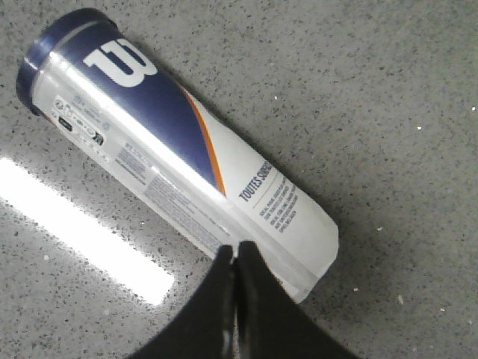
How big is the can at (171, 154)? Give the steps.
Actual span ≈ 21.1 cm
Opposite edges: (39, 37), (315, 283)
Span in the image = √((315 − 39)² + (283 − 37)²) = 370 px
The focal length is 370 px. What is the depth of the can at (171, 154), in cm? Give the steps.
Depth = focal length × actual span / span in the image = 370 × 21.1 / 370 = 21.1 cm
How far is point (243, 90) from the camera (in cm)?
29.4
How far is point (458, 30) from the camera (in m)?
0.323
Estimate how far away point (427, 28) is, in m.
0.320
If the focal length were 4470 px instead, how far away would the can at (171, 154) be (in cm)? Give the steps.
Depth = focal length × actual span / span in the image = 4470 × 21.1 / 370 = 254.9 cm
